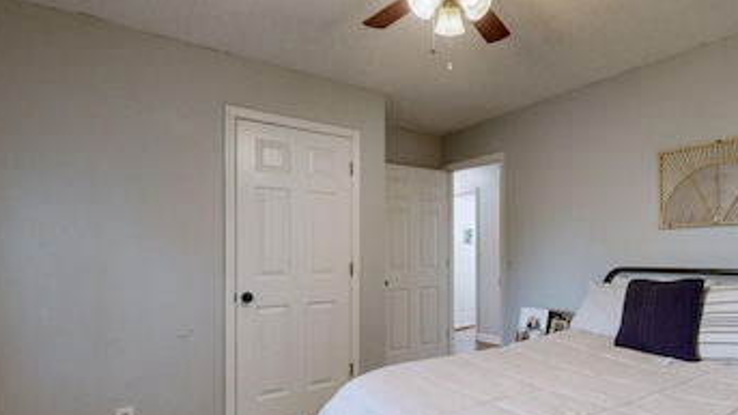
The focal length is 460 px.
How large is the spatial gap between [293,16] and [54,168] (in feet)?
4.76

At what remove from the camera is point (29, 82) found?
9.17 ft

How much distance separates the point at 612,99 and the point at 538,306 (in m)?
1.69

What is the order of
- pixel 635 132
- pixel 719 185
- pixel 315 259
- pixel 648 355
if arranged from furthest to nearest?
pixel 315 259 > pixel 635 132 > pixel 719 185 > pixel 648 355

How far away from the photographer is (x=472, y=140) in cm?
445

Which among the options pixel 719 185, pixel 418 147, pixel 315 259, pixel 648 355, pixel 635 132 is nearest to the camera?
pixel 648 355

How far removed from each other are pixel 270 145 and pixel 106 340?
1463mm

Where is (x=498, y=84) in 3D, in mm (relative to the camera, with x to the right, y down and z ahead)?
(1004, -911, 3391)

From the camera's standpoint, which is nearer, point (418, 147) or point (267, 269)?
point (267, 269)

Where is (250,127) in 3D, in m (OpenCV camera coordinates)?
(-0.70, -0.49, 3.26)

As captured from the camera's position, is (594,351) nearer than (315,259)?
Yes

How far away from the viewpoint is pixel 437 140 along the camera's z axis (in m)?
4.88

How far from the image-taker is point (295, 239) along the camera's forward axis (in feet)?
11.0

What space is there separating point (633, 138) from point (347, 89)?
2093 millimetres

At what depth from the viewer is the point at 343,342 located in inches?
135

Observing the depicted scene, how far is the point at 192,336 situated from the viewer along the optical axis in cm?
300

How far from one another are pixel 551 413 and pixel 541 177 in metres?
2.67

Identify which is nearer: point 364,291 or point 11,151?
point 11,151

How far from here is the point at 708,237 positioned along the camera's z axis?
2369 millimetres

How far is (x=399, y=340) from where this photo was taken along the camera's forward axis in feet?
13.8

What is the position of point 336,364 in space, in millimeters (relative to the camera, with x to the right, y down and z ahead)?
(-192, 1159, 3382)

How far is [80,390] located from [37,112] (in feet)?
4.72

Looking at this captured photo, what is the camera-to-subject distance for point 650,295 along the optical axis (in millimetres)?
2064
